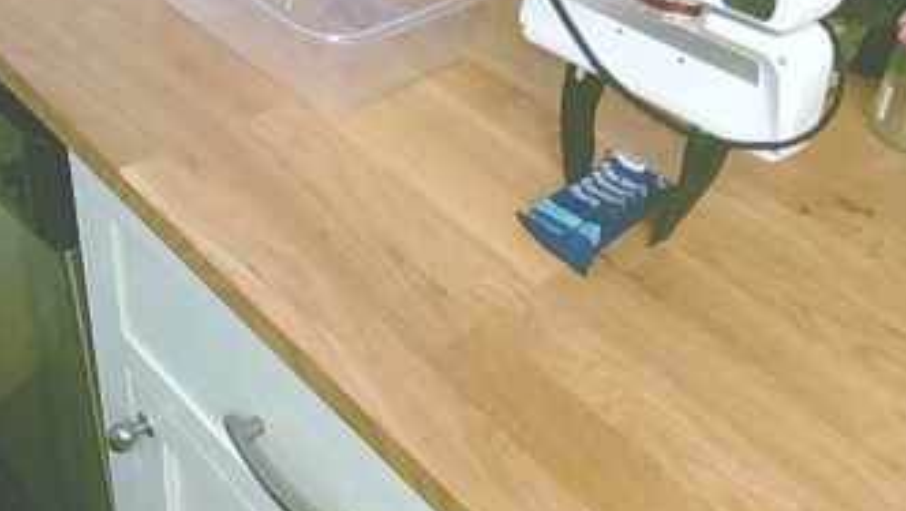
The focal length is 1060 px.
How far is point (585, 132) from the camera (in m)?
0.703
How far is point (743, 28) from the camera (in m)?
0.572
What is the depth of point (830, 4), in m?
0.567
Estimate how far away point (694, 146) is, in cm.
63.8
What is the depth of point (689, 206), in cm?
65.4
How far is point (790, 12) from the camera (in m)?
0.546
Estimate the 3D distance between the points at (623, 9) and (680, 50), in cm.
4.6
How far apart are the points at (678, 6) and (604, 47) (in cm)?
6.7
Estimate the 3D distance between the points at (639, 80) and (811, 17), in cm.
11.5
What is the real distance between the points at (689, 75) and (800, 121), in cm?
6.9
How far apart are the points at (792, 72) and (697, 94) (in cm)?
6.5
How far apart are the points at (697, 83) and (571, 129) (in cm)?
11.0
